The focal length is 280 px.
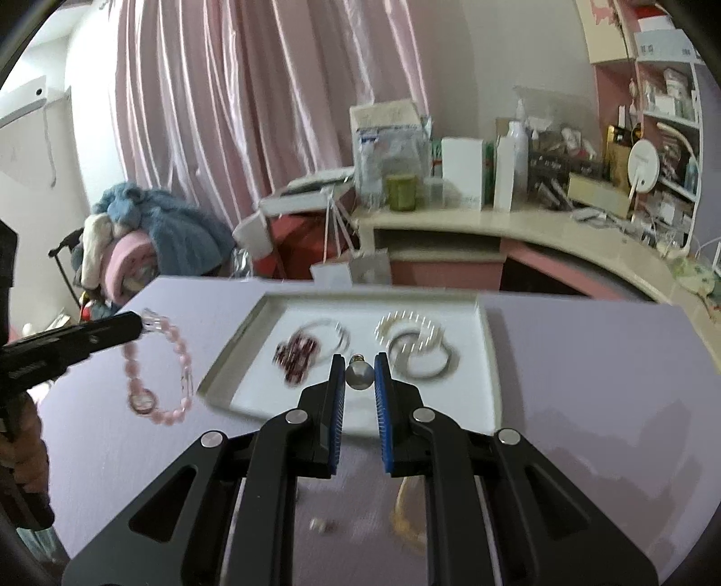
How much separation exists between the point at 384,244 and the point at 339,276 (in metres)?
0.15

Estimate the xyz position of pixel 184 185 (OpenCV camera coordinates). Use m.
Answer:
(-0.866, -0.534, 1.097)

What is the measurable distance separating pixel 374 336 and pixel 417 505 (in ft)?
0.64

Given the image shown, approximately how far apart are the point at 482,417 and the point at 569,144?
93.9cm

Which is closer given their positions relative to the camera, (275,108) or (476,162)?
(476,162)

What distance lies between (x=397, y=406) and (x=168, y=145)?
1.54 metres

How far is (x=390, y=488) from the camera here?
0.18 metres

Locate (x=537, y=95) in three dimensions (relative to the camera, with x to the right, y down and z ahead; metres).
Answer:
(0.617, -0.690, 0.633)

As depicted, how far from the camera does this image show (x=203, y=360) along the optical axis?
325 mm

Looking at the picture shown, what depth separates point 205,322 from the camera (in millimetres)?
395

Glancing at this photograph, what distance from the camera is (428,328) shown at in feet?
1.04

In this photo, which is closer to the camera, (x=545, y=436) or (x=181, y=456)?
(x=181, y=456)

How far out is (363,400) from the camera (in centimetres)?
25.3

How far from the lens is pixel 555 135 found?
628mm

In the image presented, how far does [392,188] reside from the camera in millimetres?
659

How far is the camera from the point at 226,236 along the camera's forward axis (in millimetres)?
1161

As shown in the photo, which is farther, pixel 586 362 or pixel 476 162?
pixel 476 162

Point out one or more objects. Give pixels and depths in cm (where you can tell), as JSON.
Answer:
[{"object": "plain silver ring bangle", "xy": [423, 360]}, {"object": "pink beaded bracelet", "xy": [155, 360]}, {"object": "thin silver bangle", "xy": [331, 336]}, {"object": "white shallow rectangular tray", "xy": [488, 360], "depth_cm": 25.4}, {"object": "lavender tabletop", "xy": [586, 383], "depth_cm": 21.0}, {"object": "small clear stud", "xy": [321, 524]}]
